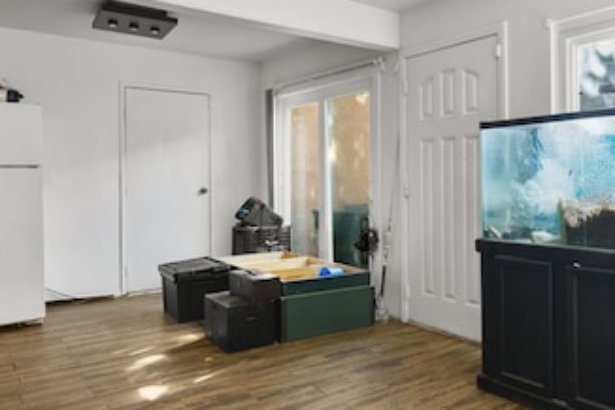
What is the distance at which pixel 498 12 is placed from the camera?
3423 millimetres

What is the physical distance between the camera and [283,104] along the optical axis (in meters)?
6.29

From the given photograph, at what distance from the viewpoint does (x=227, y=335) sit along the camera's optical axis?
151 inches

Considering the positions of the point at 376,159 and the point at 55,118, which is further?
the point at 55,118

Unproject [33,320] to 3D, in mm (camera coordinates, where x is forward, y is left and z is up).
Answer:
(4868, 2089, -902)

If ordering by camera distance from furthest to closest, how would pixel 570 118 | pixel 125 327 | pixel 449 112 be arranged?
pixel 125 327 → pixel 449 112 → pixel 570 118

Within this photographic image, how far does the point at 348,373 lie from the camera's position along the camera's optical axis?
3293 mm

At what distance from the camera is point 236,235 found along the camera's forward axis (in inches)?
234

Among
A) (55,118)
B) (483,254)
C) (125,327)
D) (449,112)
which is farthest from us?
(55,118)

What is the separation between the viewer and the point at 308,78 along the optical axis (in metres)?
5.64

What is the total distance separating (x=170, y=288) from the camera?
4884 millimetres

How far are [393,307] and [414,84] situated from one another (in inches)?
73.4

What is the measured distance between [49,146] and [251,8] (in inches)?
110

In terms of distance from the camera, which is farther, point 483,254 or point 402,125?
point 402,125

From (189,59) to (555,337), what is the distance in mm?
4981

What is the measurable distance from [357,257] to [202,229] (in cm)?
204

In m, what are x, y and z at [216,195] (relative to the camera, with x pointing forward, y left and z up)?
(6.45, 0.96, 0.11)

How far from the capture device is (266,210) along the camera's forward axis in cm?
585

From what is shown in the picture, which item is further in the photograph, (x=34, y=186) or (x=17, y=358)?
(x=34, y=186)

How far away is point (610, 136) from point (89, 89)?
16.2 ft

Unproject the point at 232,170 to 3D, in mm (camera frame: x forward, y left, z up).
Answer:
(6526, 785, 396)

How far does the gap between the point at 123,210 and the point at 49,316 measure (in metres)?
1.19

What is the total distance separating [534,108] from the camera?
10.5ft
